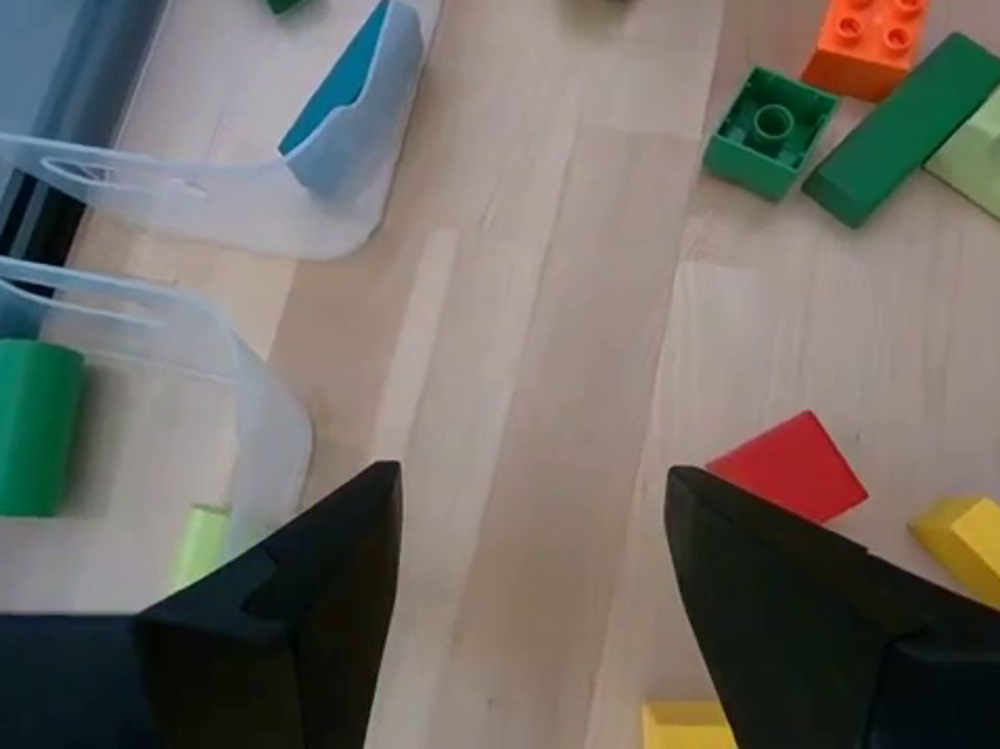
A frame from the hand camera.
In a top-to-bottom list of what's in the photo, would the red cube @ (791,467) be placed ahead of the green block @ (906,128)?
=> No.
If the green block @ (906,128) were dragged vertically to the bottom of the photo, would the bottom-left quarter contain it?
=> No.
